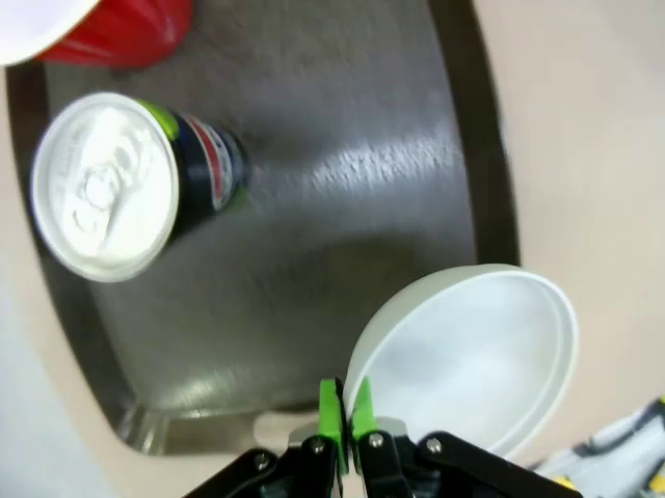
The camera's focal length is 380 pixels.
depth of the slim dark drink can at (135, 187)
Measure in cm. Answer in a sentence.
The slim dark drink can at (135, 187) is at a depth of 8.9 cm.
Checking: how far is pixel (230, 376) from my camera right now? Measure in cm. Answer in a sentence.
In camera coordinates, pixel (230, 376) has a depth of 23.3 cm.
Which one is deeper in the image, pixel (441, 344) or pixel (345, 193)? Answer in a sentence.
Of pixel (345, 193) and pixel (441, 344), the one farther from the camera is pixel (345, 193).
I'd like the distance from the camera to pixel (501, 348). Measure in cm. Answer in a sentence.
The photo places pixel (501, 348) at a depth of 15.1 cm.
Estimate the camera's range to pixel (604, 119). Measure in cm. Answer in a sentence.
From where the picture was taken, pixel (604, 119) is about 21.3 cm away.
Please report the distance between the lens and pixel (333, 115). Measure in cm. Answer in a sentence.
Along the camera's viewing axis, pixel (333, 115) is 20.0 cm out.
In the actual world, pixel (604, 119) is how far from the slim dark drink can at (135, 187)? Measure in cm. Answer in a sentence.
The segment joining pixel (604, 119) and the slim dark drink can at (135, 187) has a length of 29.2 cm.
